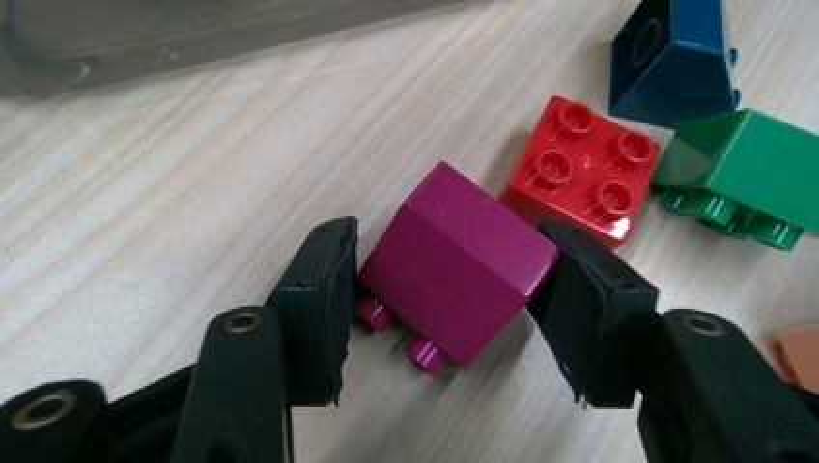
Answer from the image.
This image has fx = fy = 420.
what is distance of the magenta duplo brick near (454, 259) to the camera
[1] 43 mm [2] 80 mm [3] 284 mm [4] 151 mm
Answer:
2
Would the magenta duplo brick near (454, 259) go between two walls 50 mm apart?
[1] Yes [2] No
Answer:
1
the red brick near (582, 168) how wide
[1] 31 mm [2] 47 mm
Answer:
1
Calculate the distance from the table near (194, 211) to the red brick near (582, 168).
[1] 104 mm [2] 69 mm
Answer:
1
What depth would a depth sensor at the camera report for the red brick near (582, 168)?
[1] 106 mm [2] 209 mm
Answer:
1
